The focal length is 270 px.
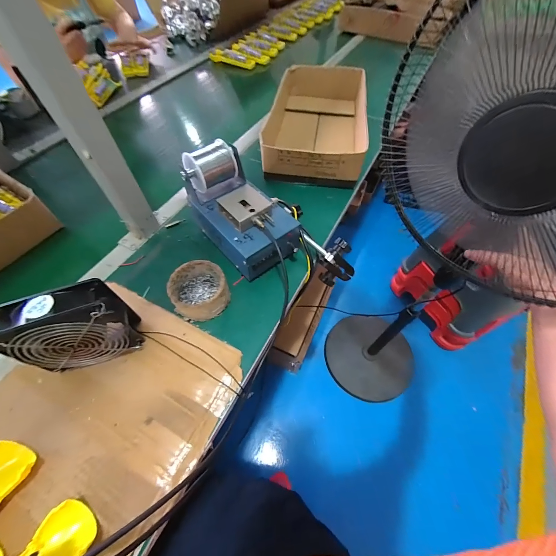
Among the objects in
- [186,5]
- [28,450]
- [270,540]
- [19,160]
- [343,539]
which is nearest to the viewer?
[28,450]

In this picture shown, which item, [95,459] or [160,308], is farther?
[160,308]

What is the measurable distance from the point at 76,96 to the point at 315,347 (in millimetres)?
1037

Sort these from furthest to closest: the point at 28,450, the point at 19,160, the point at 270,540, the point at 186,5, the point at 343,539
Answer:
the point at 186,5 > the point at 343,539 > the point at 19,160 > the point at 270,540 > the point at 28,450

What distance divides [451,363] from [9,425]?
4.127ft

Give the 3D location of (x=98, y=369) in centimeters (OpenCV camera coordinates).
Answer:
(-24.4, 12.5, 36.1)

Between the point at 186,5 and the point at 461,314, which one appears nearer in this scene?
the point at 461,314

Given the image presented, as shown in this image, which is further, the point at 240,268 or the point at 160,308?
the point at 240,268

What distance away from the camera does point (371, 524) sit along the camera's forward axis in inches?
34.60

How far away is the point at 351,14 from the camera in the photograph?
1.109 metres

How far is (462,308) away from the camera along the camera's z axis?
95.7 centimetres

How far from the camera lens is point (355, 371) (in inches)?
42.46

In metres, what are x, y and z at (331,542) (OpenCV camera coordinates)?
(0.090, 0.445, 0.446)

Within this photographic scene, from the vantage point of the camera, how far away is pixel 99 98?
2.553ft

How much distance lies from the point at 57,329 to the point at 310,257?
0.355 m

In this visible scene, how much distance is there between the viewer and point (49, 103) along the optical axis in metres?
0.311

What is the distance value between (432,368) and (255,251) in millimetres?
1025

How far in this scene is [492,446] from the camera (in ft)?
2.976

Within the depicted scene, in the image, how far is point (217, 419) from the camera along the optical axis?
0.338 meters

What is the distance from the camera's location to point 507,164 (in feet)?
0.983

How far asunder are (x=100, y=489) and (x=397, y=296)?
121.1 cm

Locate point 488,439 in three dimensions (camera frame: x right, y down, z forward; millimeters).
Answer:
(728, 559, 917)

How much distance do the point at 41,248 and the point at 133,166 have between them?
747mm
